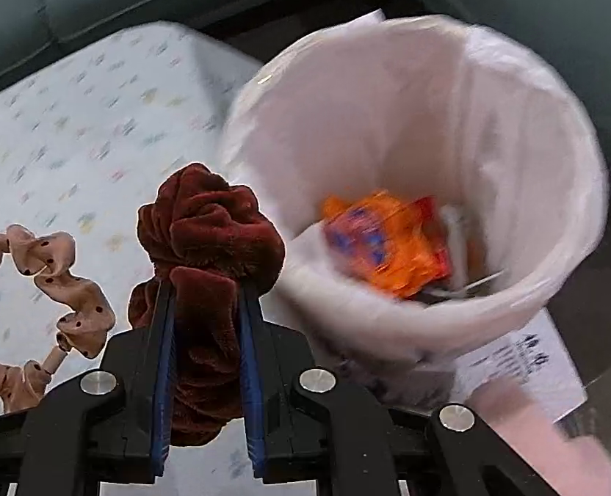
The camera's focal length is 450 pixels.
Of the point at column 37, row 36 and the pink rug @ column 543, row 454, the more distant from the viewpoint is the point at column 37, row 36.
distance from the dark red velvet scrunchie @ column 209, row 230 to the pink rug @ column 543, row 454 is roughly 0.203 m
Of the dark red velvet scrunchie @ column 209, row 230 and the paper sheet @ column 521, row 362, the camera is farther from the paper sheet.
The paper sheet @ column 521, row 362 and the point at column 278, row 160 sit about 0.341 m from each other.
The distance from the camera to the white-lined trash bin @ column 536, row 131 is 0.307 m.
